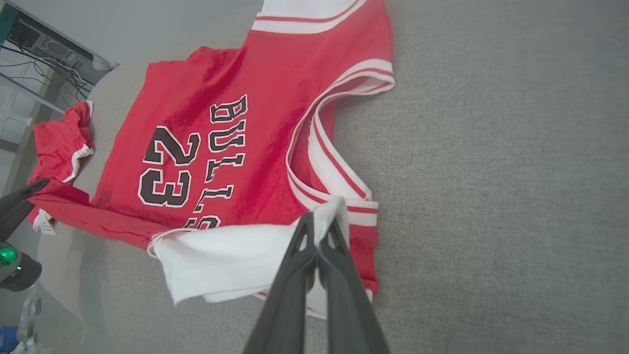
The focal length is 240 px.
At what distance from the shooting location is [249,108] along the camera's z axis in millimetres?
225

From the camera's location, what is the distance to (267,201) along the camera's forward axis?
0.199 m

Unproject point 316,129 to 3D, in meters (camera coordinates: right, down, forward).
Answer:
(0.001, -0.048, 0.171)

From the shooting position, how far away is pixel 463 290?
138 mm

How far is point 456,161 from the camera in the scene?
6.16 inches

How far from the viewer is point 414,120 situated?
0.177 meters

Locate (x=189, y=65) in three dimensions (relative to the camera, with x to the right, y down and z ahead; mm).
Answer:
(-133, -141, 258)

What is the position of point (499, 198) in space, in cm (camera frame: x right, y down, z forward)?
(10.9, 0.1, 14.0)

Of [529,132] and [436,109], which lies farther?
[436,109]

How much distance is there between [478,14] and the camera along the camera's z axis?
17.4 centimetres

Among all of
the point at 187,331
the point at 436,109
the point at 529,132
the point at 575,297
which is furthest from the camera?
the point at 187,331

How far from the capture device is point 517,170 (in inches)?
5.52

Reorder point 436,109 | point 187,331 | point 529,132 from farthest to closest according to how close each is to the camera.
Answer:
point 187,331 > point 436,109 > point 529,132

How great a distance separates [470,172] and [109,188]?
411mm

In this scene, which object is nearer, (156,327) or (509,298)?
(509,298)

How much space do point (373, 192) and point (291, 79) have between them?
121mm

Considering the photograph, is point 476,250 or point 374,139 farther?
point 374,139

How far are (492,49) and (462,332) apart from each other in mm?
189

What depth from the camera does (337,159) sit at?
0.533ft

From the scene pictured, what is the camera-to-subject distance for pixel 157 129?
26.1 centimetres

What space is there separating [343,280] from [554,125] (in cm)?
16.6

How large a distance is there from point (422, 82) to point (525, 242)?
0.128 meters

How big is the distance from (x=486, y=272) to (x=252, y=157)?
182mm
